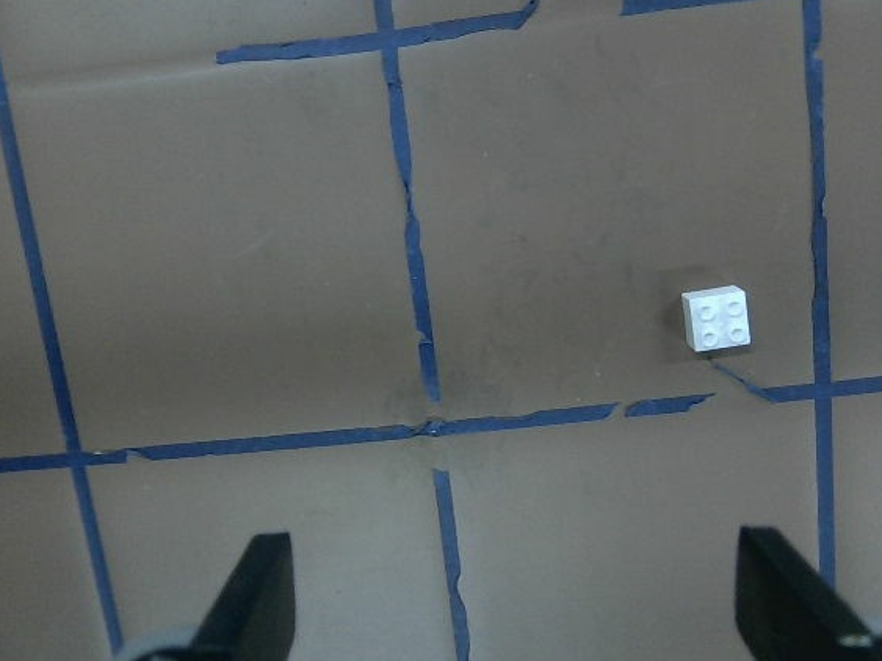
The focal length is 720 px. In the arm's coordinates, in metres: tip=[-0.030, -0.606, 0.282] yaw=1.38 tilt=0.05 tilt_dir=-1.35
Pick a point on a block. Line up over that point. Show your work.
Block: pixel (716, 323)
Going straight down, the gripper lands at: (499, 326)
Offset right in the picture ≈ 0.124 m
Offset up in the picture ≈ 0.005 m
Picture right, in the arm's axes = (cos(yaw), sin(yaw)) = (cos(1.38), sin(1.38)) = (0.190, 0.982)
Picture up, in the arm's axes = (-sin(yaw), cos(yaw)) = (-0.982, 0.190)
Move = offset right × picture right + offset up × picture up = 0.124 × (0.190, 0.982) + 0.005 × (-0.982, 0.190) = (0.019, 0.123) m
New position = tip + move = (-0.030, -0.606) + (0.019, 0.123) = (-0.011, -0.483) m
Distance to move = √(0.019² + 0.123²) = 0.124 m
Already lined up (within 0.02 m)? 0.124 ≥ 0.02, so no
